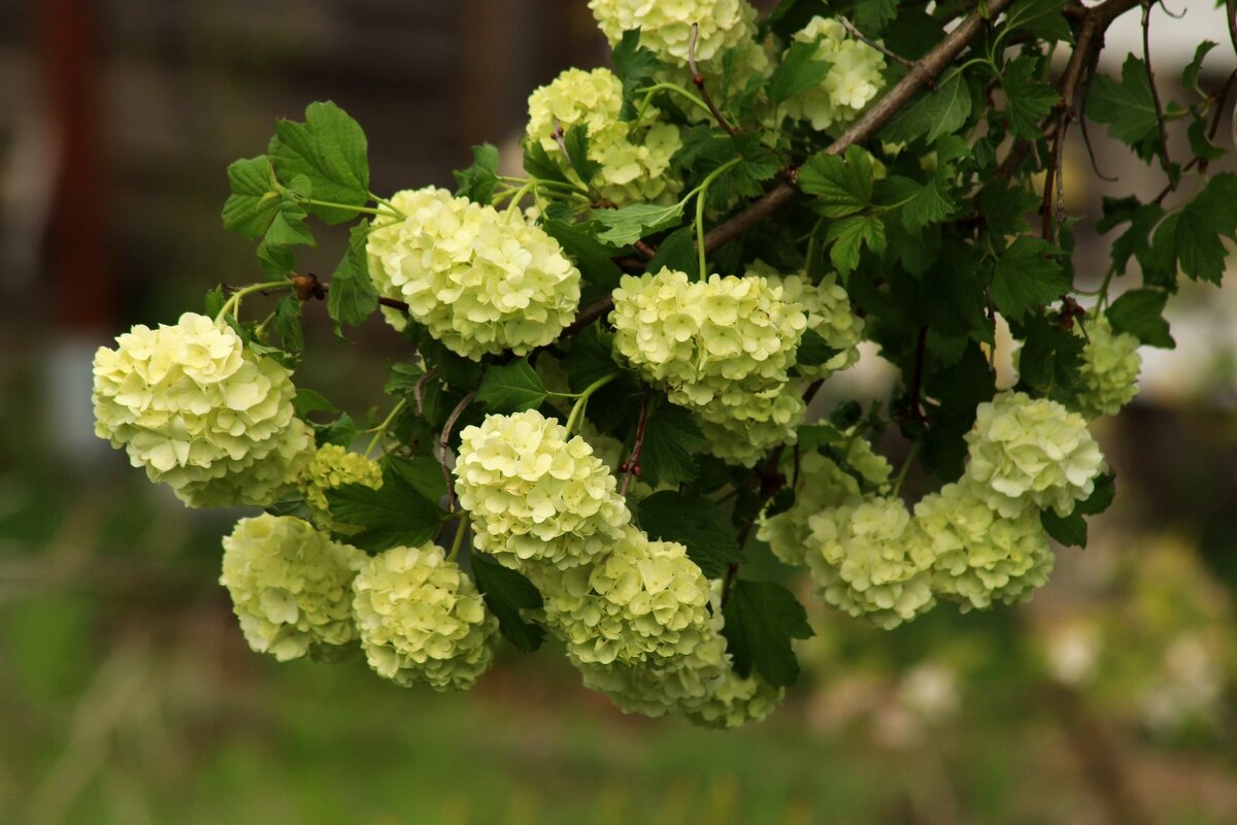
What's your best estimate of how long the yellow-green blossom ball near x=474, y=273 is?
[A] 1.7 inches
[B] 2.8 inches
B
Exceeds 0.9 inches in width: the green leaf near x=324, y=159?
[A] Yes
[B] No
A
Along its longest axis, how long is the flower bud cluster near x=199, y=413?
[A] 6.4 inches
[B] 3.0 inches
B
If I'm looking through this camera, how far away is the thin twig near x=446, y=440?
[A] 88.8 inches
[B] 50.3 inches
[C] 28.5 inches
[D] 156.5 inches
C
Looking at the brown stem near x=700, y=83, how wide is it (inches)?
0.1 inches.
